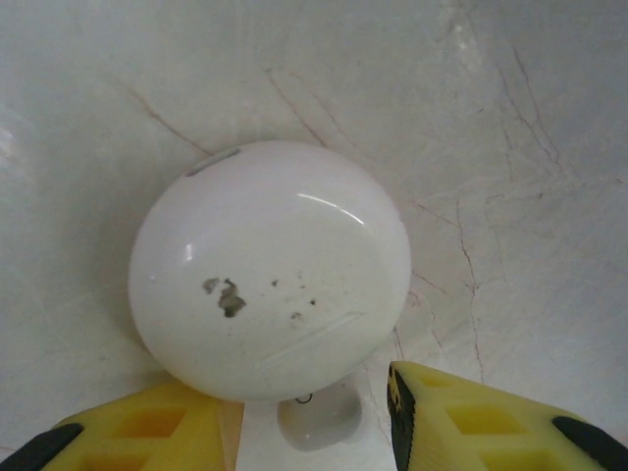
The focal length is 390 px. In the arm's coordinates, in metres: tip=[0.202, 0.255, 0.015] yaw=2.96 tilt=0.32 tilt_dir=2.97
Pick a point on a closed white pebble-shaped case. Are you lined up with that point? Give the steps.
Closed white pebble-shaped case: at (270, 270)
Where the gripper would land: (308, 366)
Offset right in the image ~ -0.012 m
Offset up in the image ~ 0.042 m
Image right, in the arm's axes = (cos(yaw), sin(yaw)) = (cos(2.96), sin(2.96)) = (-0.984, 0.181)
Image up, in the arm's axes = (-sin(yaw), cos(yaw)) = (-0.181, -0.984)
Move = offset right * image right + offset up * image up = -0.012 * (-0.984, 0.181) + 0.042 * (-0.181, -0.984) = (0.004, -0.044) m
Target = tip + move = (0.202, 0.255) + (0.004, -0.044) = (0.206, 0.211) m
Length of the move = sqrt(0.004**2 + (-0.044)**2) = 0.044 m
Lined up (within 0.02 m)? 0.044 >= 0.02, so no
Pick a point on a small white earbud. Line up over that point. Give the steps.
Small white earbud: at (319, 420)
Where the gripper would land: (308, 366)
Offset right in the image ~ 0.003 m
Offset up in the image ~ -0.022 m
Image right, in the arm's axes = (cos(yaw), sin(yaw)) = (cos(2.96), sin(2.96)) = (-0.984, 0.181)
Image up, in the arm's axes = (-sin(yaw), cos(yaw)) = (-0.181, -0.984)
Move = offset right * image right + offset up * image up = 0.003 * (-0.984, 0.181) + (-0.022) * (-0.181, -0.984) = (0.001, 0.022) m
Target = tip + move = (0.202, 0.255) + (0.001, 0.022) = (0.203, 0.277) m
Length of the move = sqrt(0.001**2 + 0.022**2) = 0.022 m
Lined up before moving (within 0.02 m)? 0.022 >= 0.02, so no
